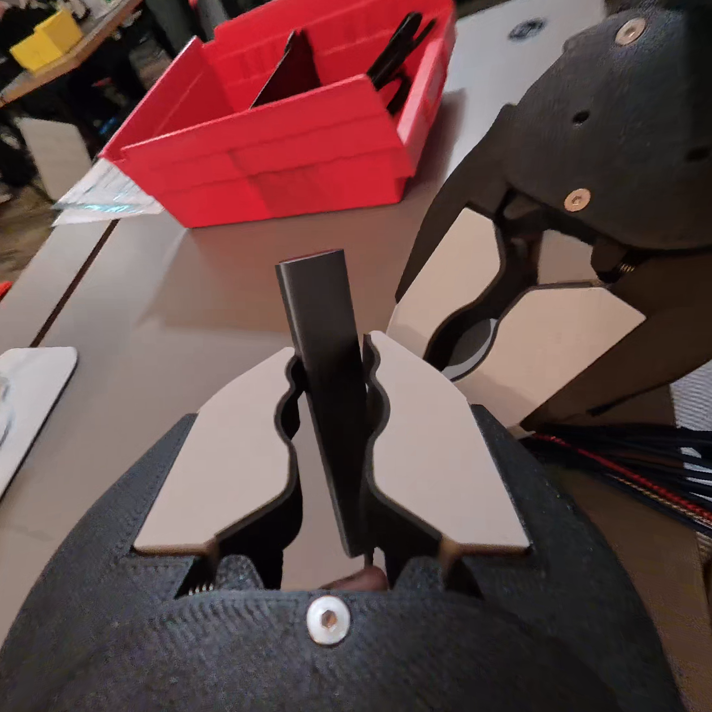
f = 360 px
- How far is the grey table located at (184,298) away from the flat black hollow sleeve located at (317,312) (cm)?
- 30.0 centimeters
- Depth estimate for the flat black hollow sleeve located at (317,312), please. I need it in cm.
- 11.2 centimeters
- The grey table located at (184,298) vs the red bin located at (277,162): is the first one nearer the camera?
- No
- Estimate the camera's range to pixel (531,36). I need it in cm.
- 38.5 centimeters
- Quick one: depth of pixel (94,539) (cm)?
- 6.0 centimeters
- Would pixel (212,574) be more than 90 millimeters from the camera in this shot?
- No
